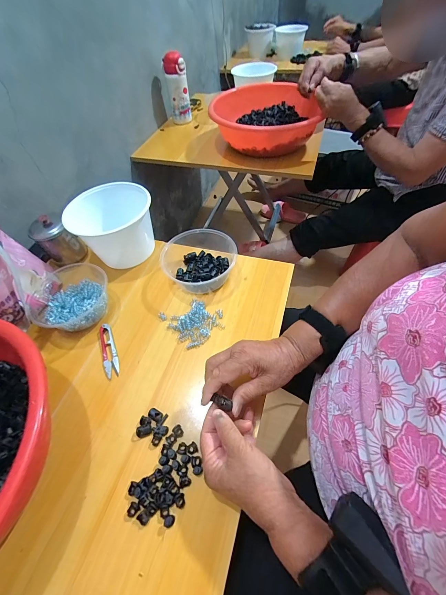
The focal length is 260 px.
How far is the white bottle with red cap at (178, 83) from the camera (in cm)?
89.0
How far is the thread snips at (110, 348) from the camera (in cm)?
43.9
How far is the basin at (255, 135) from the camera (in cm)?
79.2
